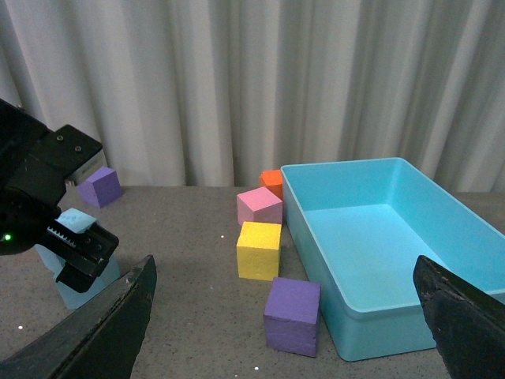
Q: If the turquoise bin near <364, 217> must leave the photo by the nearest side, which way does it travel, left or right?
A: right
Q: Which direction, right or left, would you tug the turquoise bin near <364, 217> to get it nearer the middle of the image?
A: left
